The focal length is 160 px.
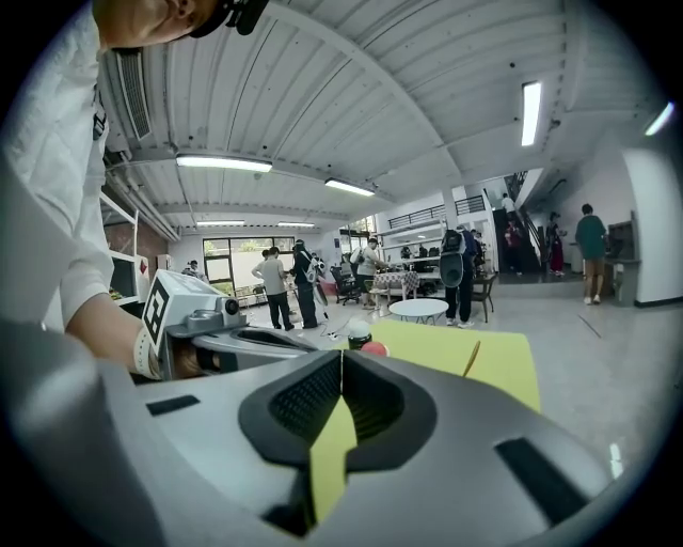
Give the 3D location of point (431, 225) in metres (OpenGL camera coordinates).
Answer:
(1.914, 0.933, -3.093)

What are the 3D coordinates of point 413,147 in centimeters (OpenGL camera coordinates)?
(101.7, 172.6, -184.1)

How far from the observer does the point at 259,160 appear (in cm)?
146.4

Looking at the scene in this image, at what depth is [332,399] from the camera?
0.09m

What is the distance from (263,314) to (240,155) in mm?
3275

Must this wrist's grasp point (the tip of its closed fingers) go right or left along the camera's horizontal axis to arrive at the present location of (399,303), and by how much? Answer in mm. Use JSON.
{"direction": "right", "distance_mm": 513}

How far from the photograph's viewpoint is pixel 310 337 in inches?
85.65

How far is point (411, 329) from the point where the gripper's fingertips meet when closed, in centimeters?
58.4

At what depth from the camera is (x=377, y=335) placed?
58.5 cm

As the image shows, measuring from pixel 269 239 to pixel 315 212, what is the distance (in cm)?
171.7

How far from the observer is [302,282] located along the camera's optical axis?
241.8 centimetres

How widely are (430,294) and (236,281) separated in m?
5.00

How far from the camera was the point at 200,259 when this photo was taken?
11.881ft

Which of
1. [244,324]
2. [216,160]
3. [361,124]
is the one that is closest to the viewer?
[244,324]

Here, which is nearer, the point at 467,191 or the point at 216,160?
the point at 216,160

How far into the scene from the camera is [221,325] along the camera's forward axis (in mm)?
136

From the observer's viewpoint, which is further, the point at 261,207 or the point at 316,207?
the point at 316,207

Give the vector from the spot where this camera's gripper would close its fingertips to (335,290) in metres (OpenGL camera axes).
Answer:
(-0.147, -0.462, -3.942)

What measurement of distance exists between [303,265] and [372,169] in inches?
77.22

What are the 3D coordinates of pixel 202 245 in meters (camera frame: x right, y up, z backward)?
(-3.921, 0.692, -3.656)

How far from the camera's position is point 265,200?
3.01 meters

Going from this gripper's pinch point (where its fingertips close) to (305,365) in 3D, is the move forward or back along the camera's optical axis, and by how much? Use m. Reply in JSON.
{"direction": "back", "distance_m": 0.026}

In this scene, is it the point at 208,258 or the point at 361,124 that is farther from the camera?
the point at 208,258

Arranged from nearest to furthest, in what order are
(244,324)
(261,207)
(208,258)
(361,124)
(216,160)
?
(244,324)
(216,160)
(361,124)
(261,207)
(208,258)

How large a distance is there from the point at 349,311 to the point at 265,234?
3.38m

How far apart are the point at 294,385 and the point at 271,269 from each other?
262.4 cm

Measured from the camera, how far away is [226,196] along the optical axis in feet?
8.11
